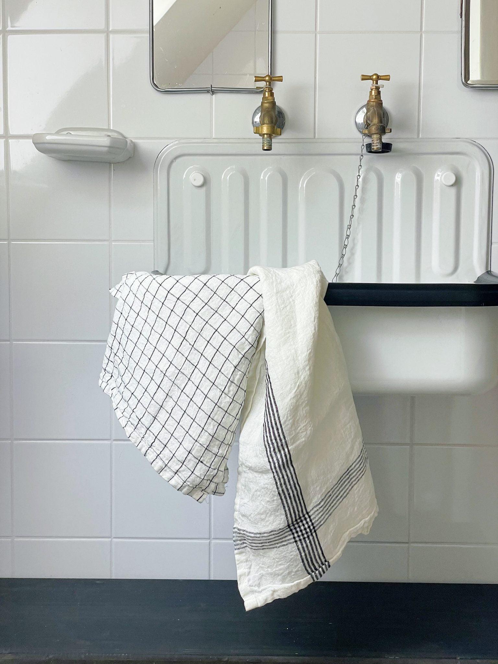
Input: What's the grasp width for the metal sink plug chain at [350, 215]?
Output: approximately 0.2 inches
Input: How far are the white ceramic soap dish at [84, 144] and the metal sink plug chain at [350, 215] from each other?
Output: approximately 15.7 inches
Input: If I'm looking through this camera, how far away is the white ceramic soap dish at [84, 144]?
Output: approximately 41.7 inches
